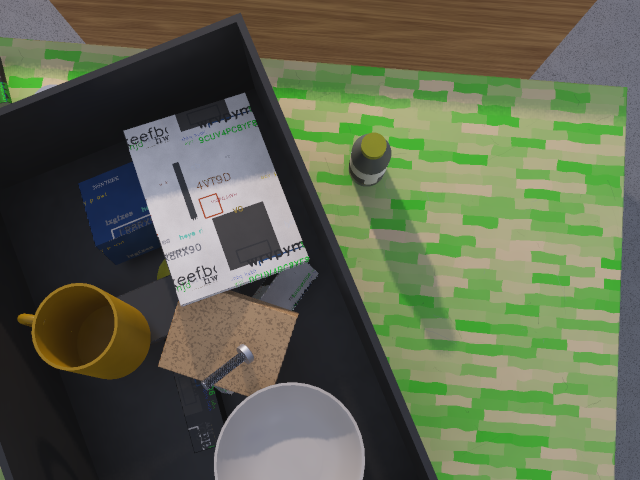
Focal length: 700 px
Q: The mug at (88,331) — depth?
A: Approximately 80.6 centimetres.
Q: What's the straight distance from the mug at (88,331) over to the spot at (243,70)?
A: Approximately 37.4 centimetres.
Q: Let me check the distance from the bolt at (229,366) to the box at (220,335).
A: Approximately 4.2 centimetres.
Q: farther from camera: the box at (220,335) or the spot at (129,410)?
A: The spot at (129,410).
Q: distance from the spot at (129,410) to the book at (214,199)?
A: Approximately 32.2 centimetres.
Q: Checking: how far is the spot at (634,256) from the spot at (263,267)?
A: Approximately 123.3 centimetres.
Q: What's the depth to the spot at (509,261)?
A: Approximately 94.9 centimetres.
